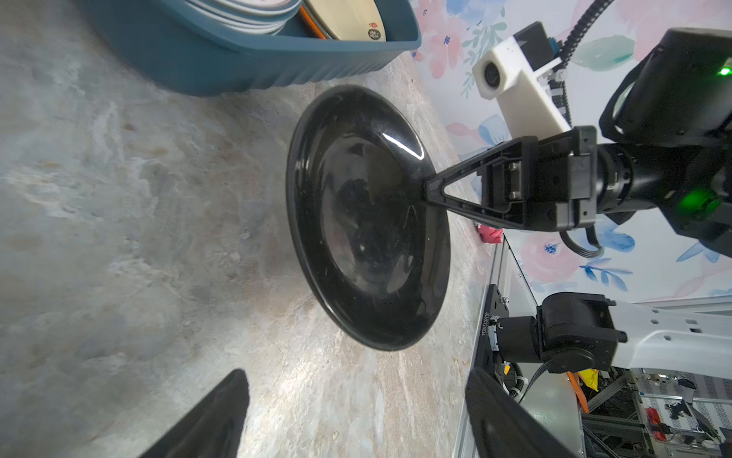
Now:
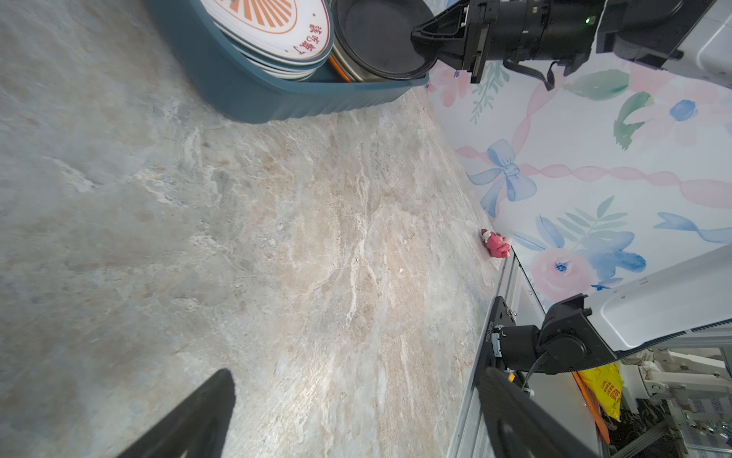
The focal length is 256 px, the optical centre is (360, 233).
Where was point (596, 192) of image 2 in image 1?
hidden
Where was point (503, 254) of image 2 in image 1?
[496, 240]
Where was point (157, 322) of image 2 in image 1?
[57, 401]
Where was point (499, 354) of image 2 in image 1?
[496, 348]
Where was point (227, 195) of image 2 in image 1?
[166, 198]
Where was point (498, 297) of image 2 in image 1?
[491, 285]
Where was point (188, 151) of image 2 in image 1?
[100, 138]
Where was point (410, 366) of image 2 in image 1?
[408, 380]
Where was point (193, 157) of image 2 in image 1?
[109, 147]
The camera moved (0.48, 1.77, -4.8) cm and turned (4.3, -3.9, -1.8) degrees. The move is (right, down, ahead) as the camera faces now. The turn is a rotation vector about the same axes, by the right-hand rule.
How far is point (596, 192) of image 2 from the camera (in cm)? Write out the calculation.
Match in image 1: hidden, so can't triangulate
Depth by eye ≈ 52.6 cm
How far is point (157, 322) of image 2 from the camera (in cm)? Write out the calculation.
Match in image 1: (57, 401)
Lens distortion: small, but non-square pixels can throw off triangulation
Depth by eye ≈ 15.5 cm
